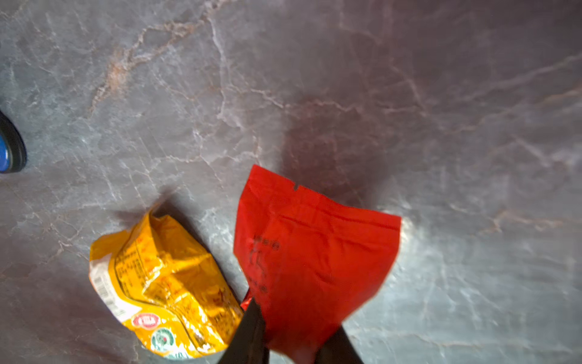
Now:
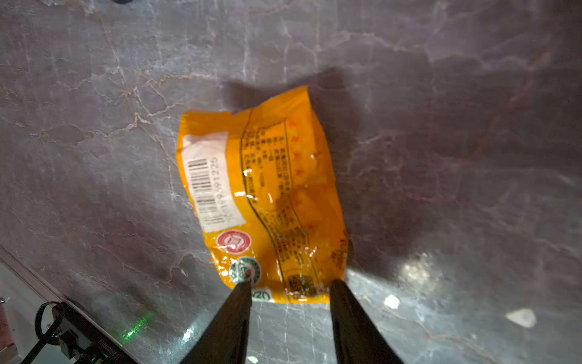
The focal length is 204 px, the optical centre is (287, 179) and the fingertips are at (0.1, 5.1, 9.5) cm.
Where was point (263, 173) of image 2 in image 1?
[130, 278]
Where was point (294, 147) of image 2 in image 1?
[144, 255]
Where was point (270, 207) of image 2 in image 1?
[143, 297]
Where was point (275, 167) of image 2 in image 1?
[135, 272]
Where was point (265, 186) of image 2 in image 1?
[133, 286]
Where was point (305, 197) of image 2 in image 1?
[173, 280]
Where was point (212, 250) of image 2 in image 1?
[136, 330]
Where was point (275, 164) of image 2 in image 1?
[135, 270]
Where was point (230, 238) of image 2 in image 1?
[142, 319]
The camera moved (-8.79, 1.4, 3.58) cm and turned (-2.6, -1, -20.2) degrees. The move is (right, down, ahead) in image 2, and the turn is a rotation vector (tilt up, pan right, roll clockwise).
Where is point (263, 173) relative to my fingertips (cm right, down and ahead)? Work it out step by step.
Match in image 1: (130, 278)
Lens distortion: small
Without the rotation = (130, 278) rotated by (2.6, 1, 20.2) degrees = (116, 208)
Parallax in x = 116 - 263 = -147 px
Pixels from centre = 116 - 287 = -171 px
Depth = (focal length * move right - pixels from centre * move ahead) / parallax = (204 * (-8.79) - (-171) * 3.58) / (-147) = (-1793.16 - (-612.18)) / (-147) = -1180.98 / (-147) = 8.0 cm
Right of the camera = (x - centre x) * depth / focal length = (263 - 287) * 8.0 / 204 = -0.9 cm
Down from the camera = (y - centre y) * depth / focal length = (173 - 179) * 8.0 / 204 = -0.2 cm
Offset = (right, down, depth) - fingertips = (-0.9, -0.2, 8.0) - (0.1, 5.1, 9.5) = (-1.0, -5.3, -1.5) cm
If I closed now, would that point be between the fingertips? no
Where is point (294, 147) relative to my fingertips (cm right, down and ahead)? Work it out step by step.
Match in image 1: (144, 255)
Lens distortion: small
Without the rotation = (144, 255) rotated by (2.6, 1, 20.2) degrees = (135, 192)
Parallax in x = 135 - 294 = -159 px
Pixels from centre = 135 - 287 = -152 px
Depth = (focal length * move right - pixels from centre * move ahead) / parallax = (204 * (-8.79) - (-152) * 3.58) / (-159) = (-1793.16 - (-544.16)) / (-159) = -1249 / (-159) = 7.9 cm
Right of the camera = (x - centre x) * depth / focal length = (294 - 287) * 7.9 / 204 = 0.3 cm
Down from the camera = (y - centre y) * depth / focal length = (147 - 179) * 7.9 / 204 = -1.2 cm
Offset = (right, down, depth) - fingertips = (0.3, -1.2, 7.9) - (0.1, 5.1, 9.5) = (0.2, -6.3, -1.6) cm
If I closed now, would that point be between the fingertips? no
